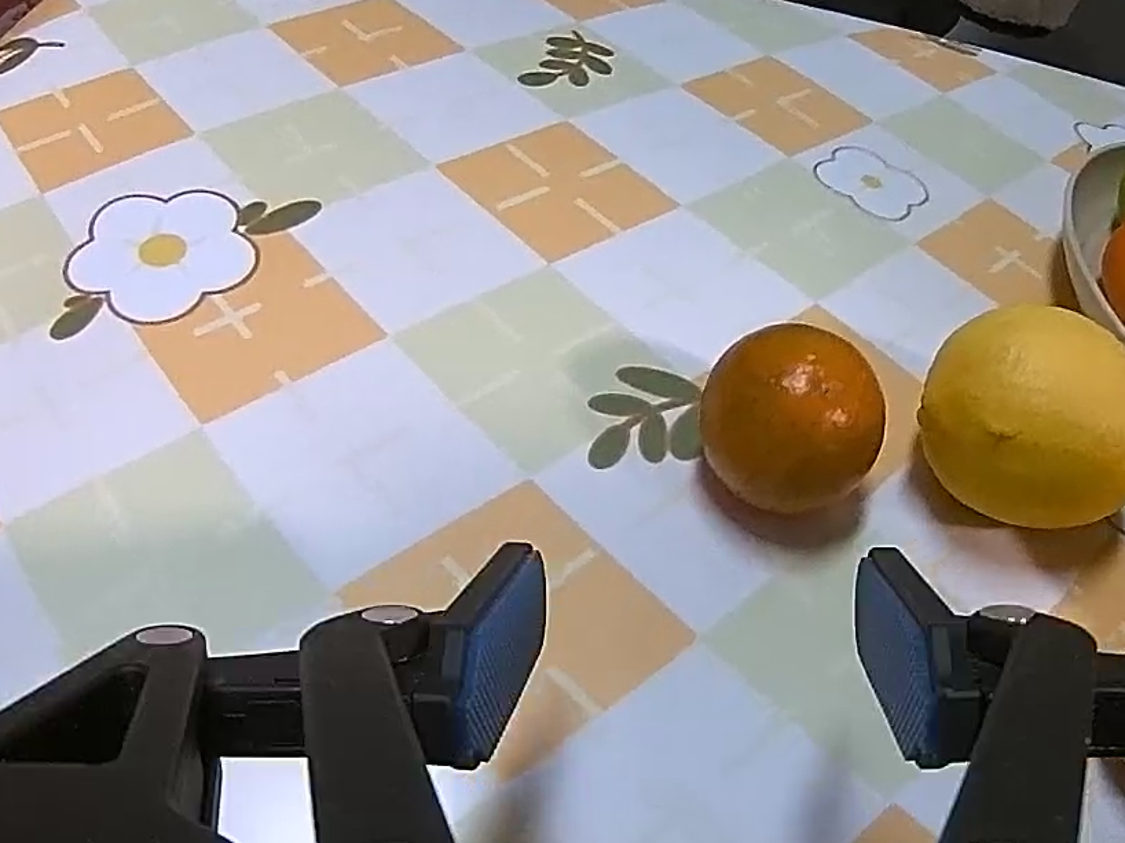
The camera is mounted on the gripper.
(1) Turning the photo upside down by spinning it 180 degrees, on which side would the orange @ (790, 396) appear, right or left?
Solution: Left.
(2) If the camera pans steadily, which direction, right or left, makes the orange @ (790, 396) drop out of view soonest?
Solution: Left.
